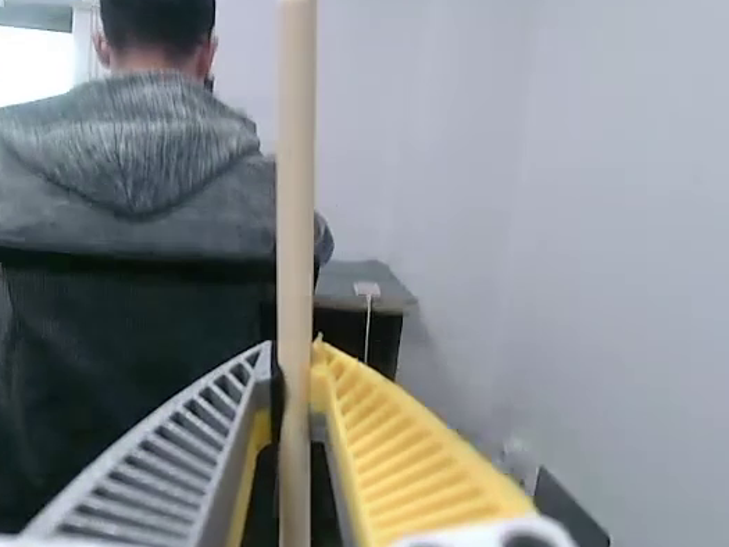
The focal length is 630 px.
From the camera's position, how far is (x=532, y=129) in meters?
1.504

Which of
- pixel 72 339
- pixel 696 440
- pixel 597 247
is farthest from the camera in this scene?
pixel 597 247

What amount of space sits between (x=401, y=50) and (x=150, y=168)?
48.52 inches

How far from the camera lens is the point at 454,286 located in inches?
67.38

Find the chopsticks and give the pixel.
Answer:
[297, 168]

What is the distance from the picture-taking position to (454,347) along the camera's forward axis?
1.727m

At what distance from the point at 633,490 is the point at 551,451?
0.270m

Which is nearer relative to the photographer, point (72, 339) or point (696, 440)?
point (72, 339)

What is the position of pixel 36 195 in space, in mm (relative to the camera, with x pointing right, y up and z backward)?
(-361, 86, -673)

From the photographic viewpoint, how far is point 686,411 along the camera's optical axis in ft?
3.363

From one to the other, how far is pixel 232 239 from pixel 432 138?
1.069 m

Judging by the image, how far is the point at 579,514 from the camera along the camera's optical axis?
130.0 centimetres

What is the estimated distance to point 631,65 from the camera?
1.176 meters

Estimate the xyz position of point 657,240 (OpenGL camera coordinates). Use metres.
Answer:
(0.489, 0.056, -1.097)

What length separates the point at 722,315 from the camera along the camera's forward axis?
96.0 cm

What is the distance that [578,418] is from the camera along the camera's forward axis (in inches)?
51.68

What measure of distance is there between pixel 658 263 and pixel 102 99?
89.9cm

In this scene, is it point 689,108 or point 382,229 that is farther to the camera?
point 382,229
